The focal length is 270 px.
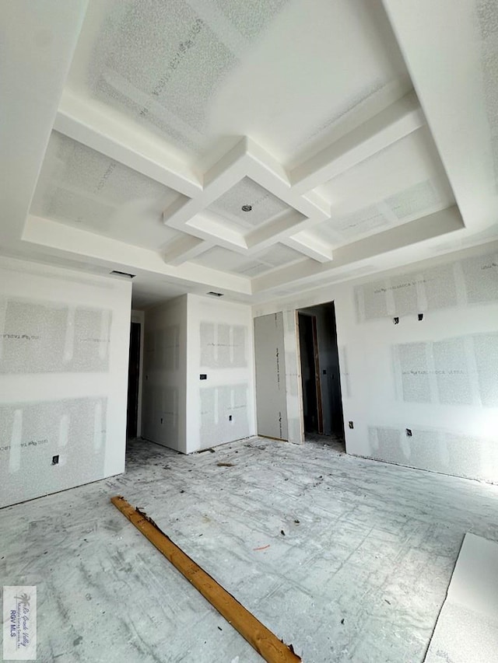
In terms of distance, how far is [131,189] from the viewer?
2.35 m

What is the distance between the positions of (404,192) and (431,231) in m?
0.67

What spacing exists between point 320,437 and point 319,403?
674 millimetres

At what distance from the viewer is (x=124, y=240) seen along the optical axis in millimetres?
3295

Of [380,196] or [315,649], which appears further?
[380,196]

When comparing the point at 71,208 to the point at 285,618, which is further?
the point at 71,208

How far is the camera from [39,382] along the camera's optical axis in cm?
304

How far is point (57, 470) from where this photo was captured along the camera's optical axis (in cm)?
306

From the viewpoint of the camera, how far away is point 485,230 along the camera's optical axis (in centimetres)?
279

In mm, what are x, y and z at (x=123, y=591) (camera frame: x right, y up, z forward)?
(-749, -1550, 1589)

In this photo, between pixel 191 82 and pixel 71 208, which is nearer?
pixel 191 82

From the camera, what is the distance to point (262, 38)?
4.38ft

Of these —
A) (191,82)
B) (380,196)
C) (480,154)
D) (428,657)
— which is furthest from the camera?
(380,196)

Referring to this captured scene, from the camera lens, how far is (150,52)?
1390 mm

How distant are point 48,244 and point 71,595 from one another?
294cm

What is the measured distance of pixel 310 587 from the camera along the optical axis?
63.1 inches

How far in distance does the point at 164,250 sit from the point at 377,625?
3.90 m

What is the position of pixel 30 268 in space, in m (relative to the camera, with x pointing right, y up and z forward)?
(-2.55, 0.74, 3.11)

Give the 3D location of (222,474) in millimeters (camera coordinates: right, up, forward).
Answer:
(-334, -1833, 3410)

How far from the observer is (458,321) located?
3.28 metres

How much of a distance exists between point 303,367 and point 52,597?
18.1ft

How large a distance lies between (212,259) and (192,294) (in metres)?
1.05

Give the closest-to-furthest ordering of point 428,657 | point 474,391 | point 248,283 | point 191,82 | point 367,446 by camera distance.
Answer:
point 428,657 < point 191,82 < point 474,391 < point 367,446 < point 248,283
